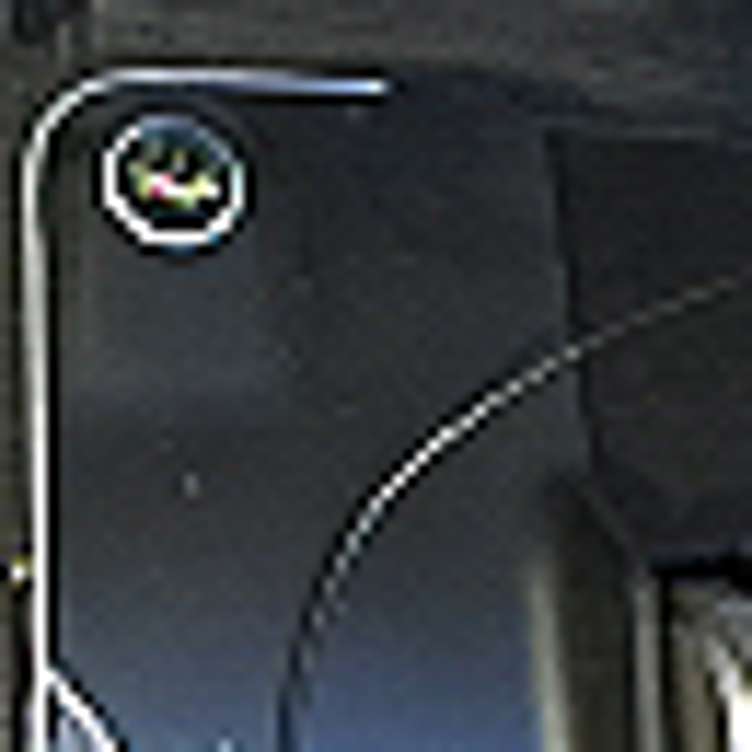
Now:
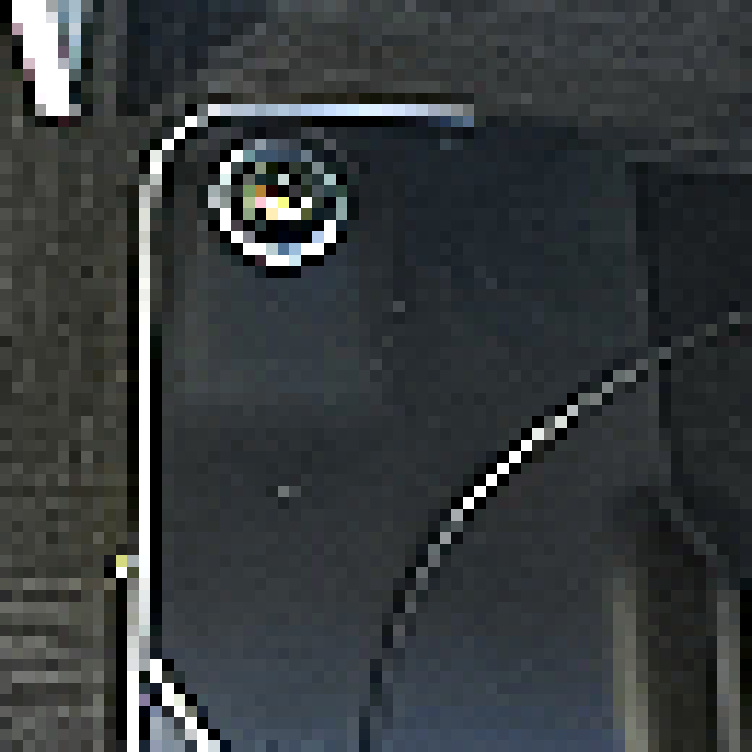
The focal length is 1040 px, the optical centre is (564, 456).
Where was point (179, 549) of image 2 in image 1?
[76, 554]
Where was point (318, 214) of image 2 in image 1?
[215, 197]
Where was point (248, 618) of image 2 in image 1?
[157, 620]
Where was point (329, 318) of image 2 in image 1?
[232, 302]
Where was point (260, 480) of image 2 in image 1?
[165, 472]
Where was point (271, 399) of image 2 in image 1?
[175, 389]
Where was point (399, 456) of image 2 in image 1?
[311, 447]
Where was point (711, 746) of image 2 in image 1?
[624, 732]
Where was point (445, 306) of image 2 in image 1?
[358, 286]
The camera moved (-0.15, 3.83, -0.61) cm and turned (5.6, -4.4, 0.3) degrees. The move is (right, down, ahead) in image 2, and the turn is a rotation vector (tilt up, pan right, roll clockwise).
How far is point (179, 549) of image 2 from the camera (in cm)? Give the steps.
In image 1: (76, 554)
Lens distortion: small
Without the rotation = (76, 554) rotated by (-5.6, 4.4, -0.3) degrees = (165, 655)
Shift in y = 655 - 549 = 106 px
Pixels from centre = 655 - 456 = 199 px
Depth = (focal length · move down - pixels from centre · move ahead) / shift = (1040 · 3.83 - 199 · (-0.61)) / 106 = (3983.2 - (-121.39)) / 106 = 4104.59 / 106 = 38.7 cm
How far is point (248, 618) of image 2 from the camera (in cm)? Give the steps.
In image 1: (157, 620)
Lens distortion: small
Without the rotation = (157, 620) rotated by (-5.6, 4.4, -0.3) degrees = (241, 722)
Shift in y = 722 - 618 = 104 px
Pixels from centre = 722 - 456 = 266 px
Depth = (focal length · move down - pixels from centre · move ahead) / shift = (1040 · 3.83 - 266 · (-0.61)) / 104 = (3983.2 - (-162.26)) / 104 = 4145.46 / 104 = 39.9 cm
